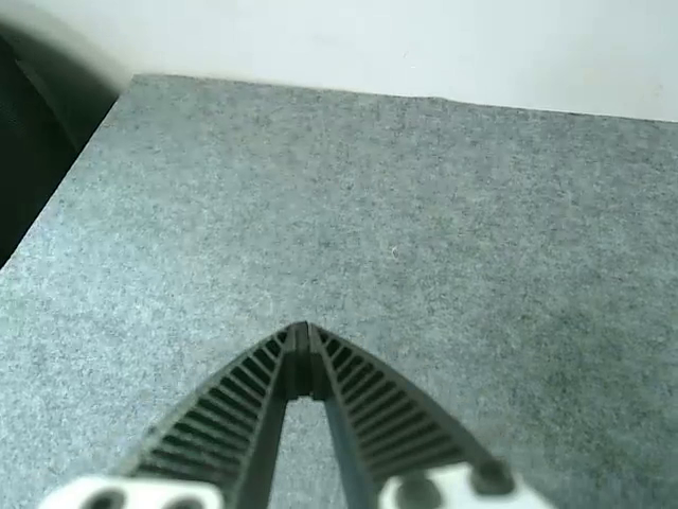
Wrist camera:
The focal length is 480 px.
Q: What is the distance between the camera and the surface at (635, 148)?
A: 437 millimeters
Q: Please tell me the depth of the surface at (525, 111) as seen from the camera.
A: 477 millimeters
Q: i need the depth for the surface at (59, 148)
A: 534 millimeters
Q: Range to the surface at (372, 309)?
A: 399 millimeters
